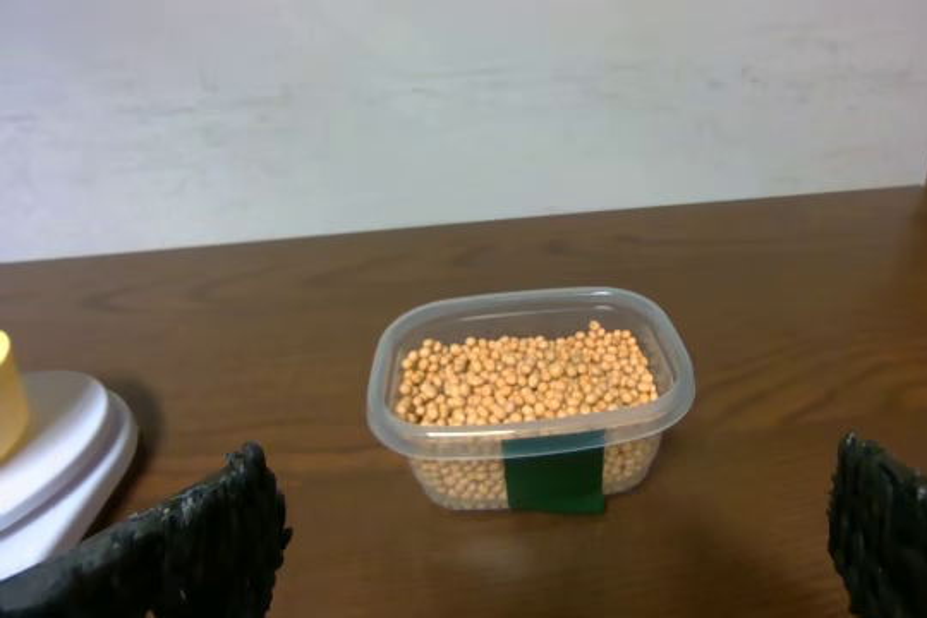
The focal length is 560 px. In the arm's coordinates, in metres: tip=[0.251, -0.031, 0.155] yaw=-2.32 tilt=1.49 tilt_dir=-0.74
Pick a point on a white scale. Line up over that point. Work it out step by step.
White scale: at (62, 471)
Where the gripper would land: below the image
Gap right in the image ~ -0.254 m
Gap up in the image ~ 0.137 m
Image right, in the arm's axes = (cos(yaw), sin(yaw)) = (cos(-2.32), sin(-2.32)) = (-0.681, -0.732)
Image up, in the arm's axes = (-sin(yaw), cos(yaw)) = (0.732, -0.681)
Move = gap right * image right + gap up * image up = -0.254 * (-0.681, -0.732) + 0.137 * (0.732, -0.681) = (0.273, 0.093) m
Goal = tip + move = (0.251, -0.031) + (0.273, 0.093) = (0.524, 0.062) m
Distance to move = sqrt(0.273**2 + 0.093**2) = 0.288 m
Lined up before moving (within 0.02 m)? 0.288 >= 0.02, so no
